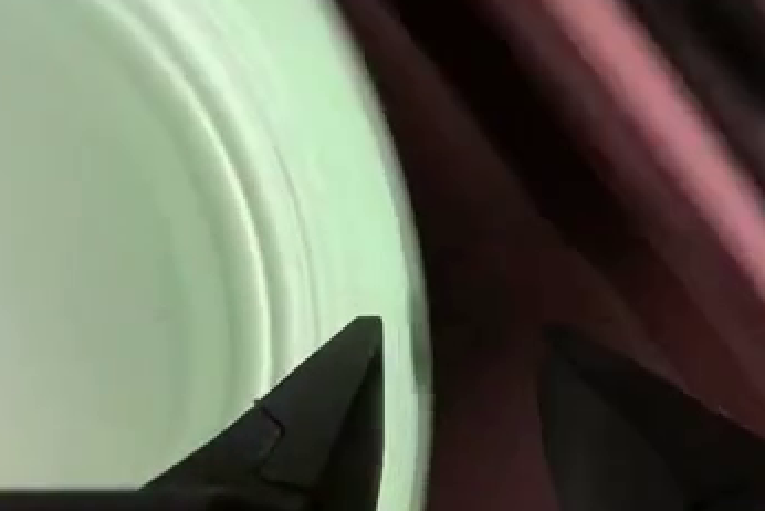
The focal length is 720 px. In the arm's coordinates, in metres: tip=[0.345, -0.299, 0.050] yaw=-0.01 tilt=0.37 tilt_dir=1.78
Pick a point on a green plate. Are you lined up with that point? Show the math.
Green plate: pixel (54, 215)
Spot straight below the gripper: (470, 326)
Gap right in the image ≈ -0.088 m
Gap up in the image ≈ 0.023 m
Image right, in the arm's axes = (cos(yaw), sin(yaw)) = (cos(-0.01), sin(-0.01)) = (1.000, -0.010)
Image up, in the arm's axes = (-sin(yaw), cos(yaw)) = (0.010, 1.000)
Move = gap right * image right + gap up * image up = -0.088 * (1.000, -0.010) + 0.023 * (0.010, 1.000) = (-0.088, 0.024) m
Goal = tip + move = (0.345, -0.299) + (-0.088, 0.024) = (0.257, -0.275) m
Distance to move = sqrt((-0.088)^2 + 0.024^2) = 0.091 m
Lined up (within 0.02 m)? 0.091 >= 0.02, so no
